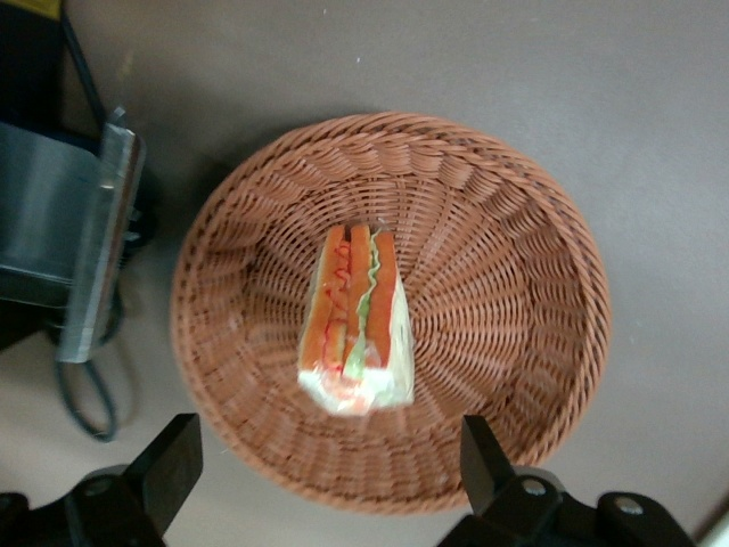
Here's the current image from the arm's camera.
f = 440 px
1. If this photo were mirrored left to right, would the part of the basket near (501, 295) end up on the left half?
yes
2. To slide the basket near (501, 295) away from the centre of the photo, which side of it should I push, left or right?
left
